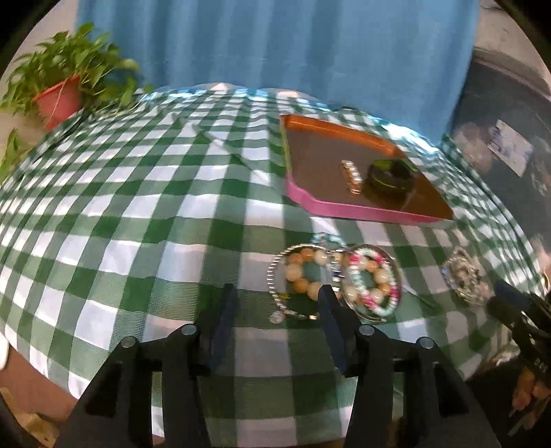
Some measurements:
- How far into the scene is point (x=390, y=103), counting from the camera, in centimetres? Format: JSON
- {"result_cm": 45.3}
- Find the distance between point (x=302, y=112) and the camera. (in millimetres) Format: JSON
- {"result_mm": 427}
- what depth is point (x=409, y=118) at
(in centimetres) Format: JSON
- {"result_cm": 47.7}
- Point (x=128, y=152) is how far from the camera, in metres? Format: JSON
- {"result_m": 0.228}
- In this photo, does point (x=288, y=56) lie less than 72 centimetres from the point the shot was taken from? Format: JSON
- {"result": true}
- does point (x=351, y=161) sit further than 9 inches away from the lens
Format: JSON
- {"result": true}
